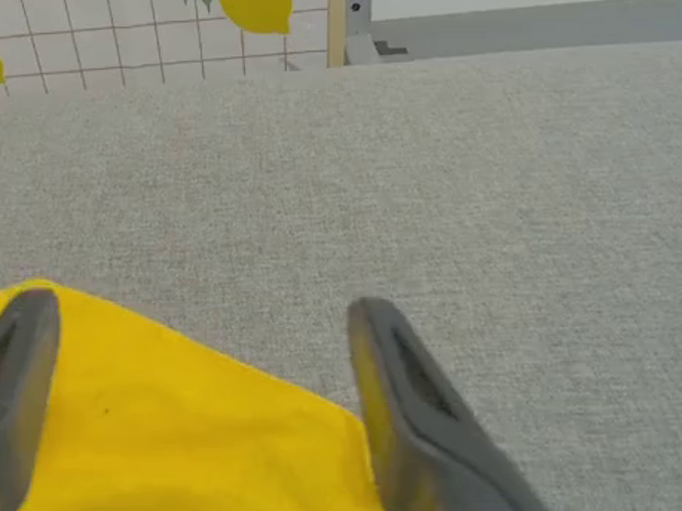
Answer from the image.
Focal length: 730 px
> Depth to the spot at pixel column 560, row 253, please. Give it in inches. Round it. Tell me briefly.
It's 10 inches away.
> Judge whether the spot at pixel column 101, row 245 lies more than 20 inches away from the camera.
No.
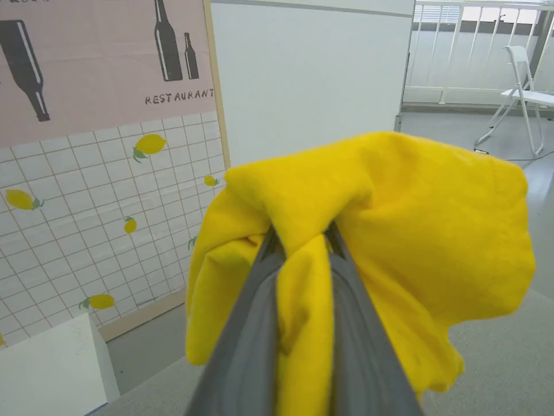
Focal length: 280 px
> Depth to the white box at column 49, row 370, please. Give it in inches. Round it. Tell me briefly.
It's 26 inches away.
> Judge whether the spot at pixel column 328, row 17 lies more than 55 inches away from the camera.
No.
